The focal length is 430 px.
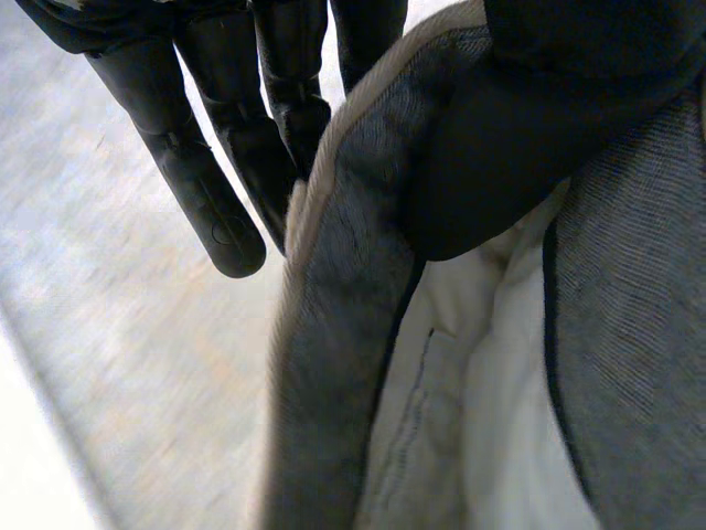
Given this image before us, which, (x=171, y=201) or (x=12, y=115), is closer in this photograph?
(x=171, y=201)

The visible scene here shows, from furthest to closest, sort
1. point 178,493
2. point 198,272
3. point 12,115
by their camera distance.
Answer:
point 12,115 → point 198,272 → point 178,493

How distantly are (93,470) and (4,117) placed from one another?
0.678m

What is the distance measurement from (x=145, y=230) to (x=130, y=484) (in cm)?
36.2

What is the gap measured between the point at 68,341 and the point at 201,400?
0.237 metres

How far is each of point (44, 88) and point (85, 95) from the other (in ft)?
0.320

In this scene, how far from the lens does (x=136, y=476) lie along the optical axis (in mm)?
557

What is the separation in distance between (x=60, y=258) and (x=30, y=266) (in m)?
0.053

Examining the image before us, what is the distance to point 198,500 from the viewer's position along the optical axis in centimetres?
53.6

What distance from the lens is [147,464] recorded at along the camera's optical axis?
56.0 cm

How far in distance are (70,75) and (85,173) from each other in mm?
236

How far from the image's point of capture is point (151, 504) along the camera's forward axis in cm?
54.3

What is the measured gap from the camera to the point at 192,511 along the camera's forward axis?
0.532 meters

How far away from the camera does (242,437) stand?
55.1cm

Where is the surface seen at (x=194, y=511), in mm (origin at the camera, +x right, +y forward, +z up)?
(-198, 532, -301)

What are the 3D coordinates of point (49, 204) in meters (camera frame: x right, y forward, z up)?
(-0.515, 0.724, 0.108)

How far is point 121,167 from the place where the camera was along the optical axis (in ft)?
2.375

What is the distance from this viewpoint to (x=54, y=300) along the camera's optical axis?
66.3cm

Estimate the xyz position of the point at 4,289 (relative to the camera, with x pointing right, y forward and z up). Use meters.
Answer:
(-0.557, 0.684, -0.034)

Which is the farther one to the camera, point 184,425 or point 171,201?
point 171,201

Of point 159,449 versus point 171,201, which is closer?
point 159,449

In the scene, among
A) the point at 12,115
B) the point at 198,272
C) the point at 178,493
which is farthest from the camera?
the point at 12,115

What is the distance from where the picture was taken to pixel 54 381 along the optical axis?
2.033ft
